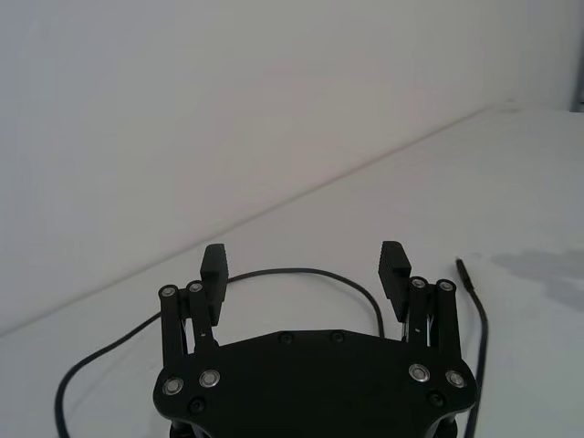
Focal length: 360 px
[request] I need to know: is the point at (x=570, y=160) nearer the camera than the point at (x=82, y=15) is? True or false?
[reply] False
[request] the depth at the point at (x=386, y=67)? A rough figure will do. Spell it out.
[reply] Fifty-three centimetres
[request] What's the distance to the point at (x=415, y=100) from the camera position? A rough figure will do. Spell it out.
[reply] Fifty-nine centimetres
[request] Estimate how far from the lens the point at (x=350, y=102) is. A rough figure will do. Spell it out.
[reply] Fifty-two centimetres
[request] The point at (x=456, y=78) and the point at (x=82, y=15): distance? A rough figure will do. Spell it out.
[reply] Fifty-seven centimetres
[request] Is the point at (x=15, y=158) further away from the camera than the point at (x=456, y=78)? True or false?
[reply] False
